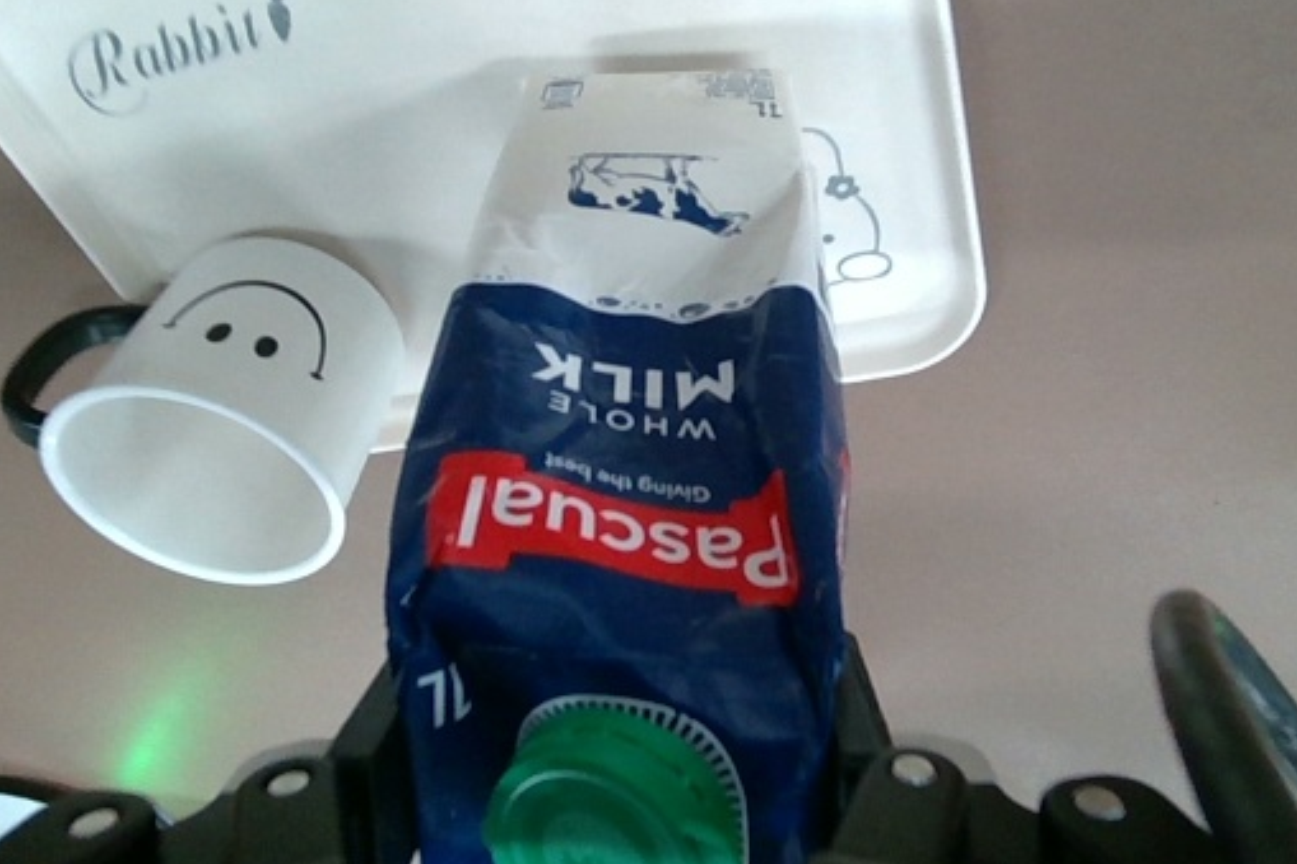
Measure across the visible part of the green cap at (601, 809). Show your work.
Physical span ≈ 3.1 cm
Edges: (487, 809), (740, 809)
Apparent span = 740 − 487 = 253 px
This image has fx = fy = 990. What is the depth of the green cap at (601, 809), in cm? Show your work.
Depth = focal length × physical span ÷ apparent span = 990 × 3.1 ÷ 253 = 12.1 cm
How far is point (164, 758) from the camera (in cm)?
64.8
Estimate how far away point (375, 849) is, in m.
0.12
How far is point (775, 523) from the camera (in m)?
0.14
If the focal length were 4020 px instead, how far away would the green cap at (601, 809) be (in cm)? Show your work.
Depth = focal length × physical span ÷ apparent span = 4020 × 3.1 ÷ 253 = 49.3 cm
